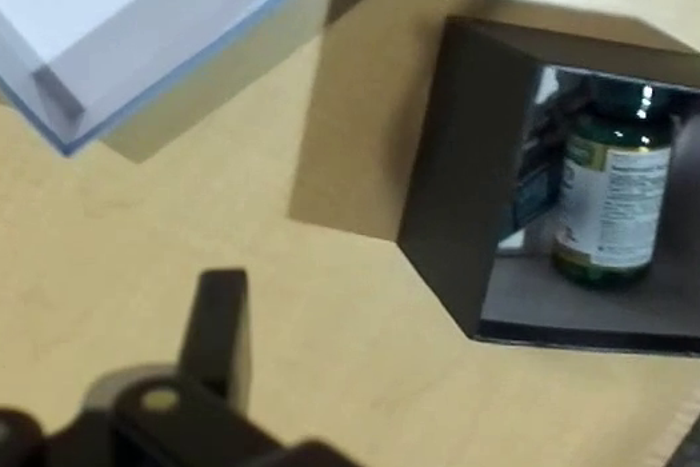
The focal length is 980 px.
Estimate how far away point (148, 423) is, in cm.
11.1
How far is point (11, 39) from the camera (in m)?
0.427
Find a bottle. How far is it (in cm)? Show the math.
Position in the image: (623, 128)
Edge pixels: (563, 176), (662, 192)
Size in pixels = √((662 - 563)² + (192 - 176)²) = 100 px
True size ≈ 4.8 cm
Distance = focal length · true size / size in pixels = 980 · 4.8 / 100 = 47.0 cm
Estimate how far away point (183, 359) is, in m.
0.128
